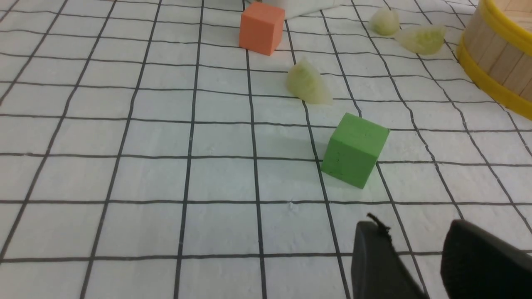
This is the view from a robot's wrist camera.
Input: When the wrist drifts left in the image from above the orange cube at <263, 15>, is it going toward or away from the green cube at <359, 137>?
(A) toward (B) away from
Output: B
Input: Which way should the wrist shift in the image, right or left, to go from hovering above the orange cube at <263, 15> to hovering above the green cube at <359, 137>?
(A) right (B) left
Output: A
